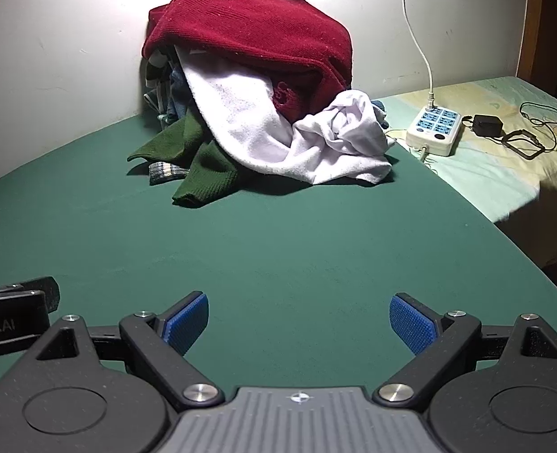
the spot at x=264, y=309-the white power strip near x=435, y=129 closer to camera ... The spot at x=264, y=309
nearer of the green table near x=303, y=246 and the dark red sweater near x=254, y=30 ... The green table
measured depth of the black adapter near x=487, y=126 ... 25 inches
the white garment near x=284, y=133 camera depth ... 16 inches
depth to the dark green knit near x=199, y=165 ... 16 inches
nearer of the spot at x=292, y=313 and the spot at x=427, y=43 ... The spot at x=292, y=313
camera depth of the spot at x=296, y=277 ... 12 inches
